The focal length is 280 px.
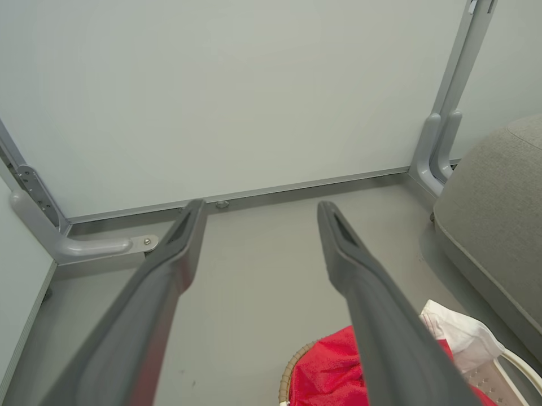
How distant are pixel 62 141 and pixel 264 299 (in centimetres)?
50.5

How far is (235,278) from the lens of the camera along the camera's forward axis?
1.808 ft

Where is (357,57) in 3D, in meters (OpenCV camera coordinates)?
(0.180, -0.304, 0.576)

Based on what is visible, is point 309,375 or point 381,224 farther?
point 381,224

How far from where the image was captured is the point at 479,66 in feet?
2.17

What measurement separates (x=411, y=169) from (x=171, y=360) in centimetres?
74.9

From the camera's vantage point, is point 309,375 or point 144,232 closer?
point 309,375

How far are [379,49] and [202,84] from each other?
1.226 ft

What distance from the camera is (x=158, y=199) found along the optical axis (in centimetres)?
67.0

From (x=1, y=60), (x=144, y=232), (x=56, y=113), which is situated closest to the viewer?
(x=1, y=60)

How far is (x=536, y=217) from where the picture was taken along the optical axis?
1.284 ft

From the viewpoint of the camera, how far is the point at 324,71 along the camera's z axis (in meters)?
0.58

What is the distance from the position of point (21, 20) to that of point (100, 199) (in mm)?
372

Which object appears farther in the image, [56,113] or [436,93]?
[436,93]

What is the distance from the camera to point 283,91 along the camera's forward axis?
1.911ft

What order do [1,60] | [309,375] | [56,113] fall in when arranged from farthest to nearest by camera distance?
[56,113]
[1,60]
[309,375]

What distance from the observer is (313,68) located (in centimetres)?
56.8

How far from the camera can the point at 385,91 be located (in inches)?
25.29

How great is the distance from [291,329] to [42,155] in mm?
591

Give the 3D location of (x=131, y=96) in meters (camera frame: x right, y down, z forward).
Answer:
(-0.264, -0.203, 0.506)

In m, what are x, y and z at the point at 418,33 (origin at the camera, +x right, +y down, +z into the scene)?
(0.311, -0.357, 0.578)

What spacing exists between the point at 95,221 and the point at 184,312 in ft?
1.18

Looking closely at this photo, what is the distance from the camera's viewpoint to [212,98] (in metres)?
0.55
